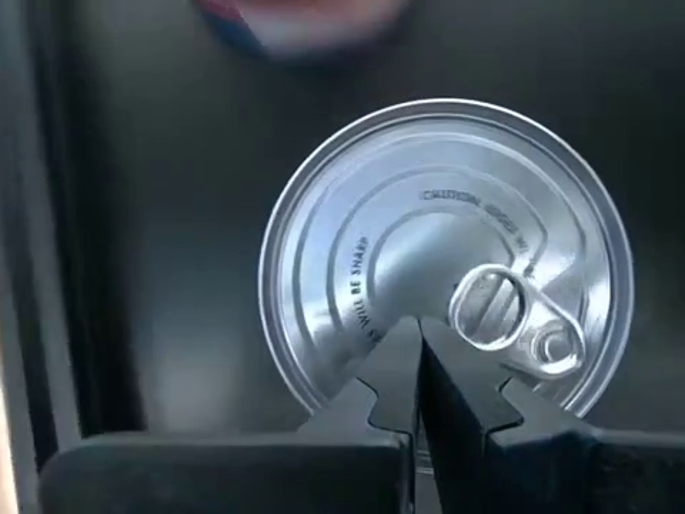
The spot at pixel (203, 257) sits 14.2 cm from the camera.
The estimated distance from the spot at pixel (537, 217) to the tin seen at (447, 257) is 2.5 cm.
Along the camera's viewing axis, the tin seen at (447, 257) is 11.3 cm out.
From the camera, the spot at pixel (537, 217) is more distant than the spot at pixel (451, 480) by 3.7 cm.
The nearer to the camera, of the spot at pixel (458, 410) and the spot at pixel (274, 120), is the spot at pixel (458, 410).
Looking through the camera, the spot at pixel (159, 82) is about 14.6 cm away.
